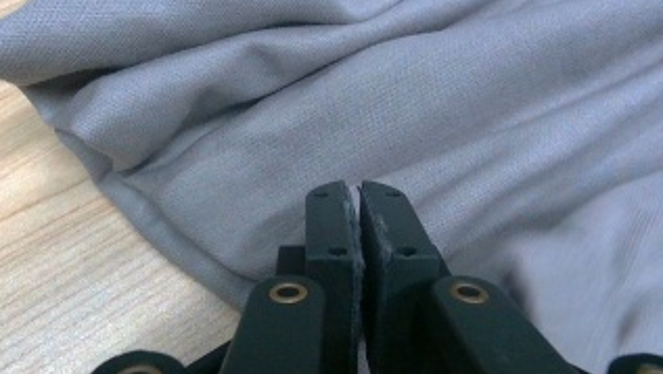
How far does point <406, 161> sit from the hem @ <170, 235>, in cm?
=> 6.3 cm
Camera-to-point <254, 105> range, in cm?
=> 12.2 cm
Give the 3D distance separating point <254, 105> and point <36, 159>. Answer in cm.
=> 6.4 cm
how far away is point <178, 316> from the camera in this shot
Answer in cm.
=> 10.9 cm
Is the hem @ <170, 235> less than 30 cm from the camera?
=> yes
What's the z-distance of point <348, 155> from the camera, in cm?
=> 10.4 cm
how far away is point <36, 159> from the camera in this shot
Answer in cm.
=> 12.4 cm
Please report the distance between the lens and point <406, 161>. Answer in cm.
=> 10.8 cm
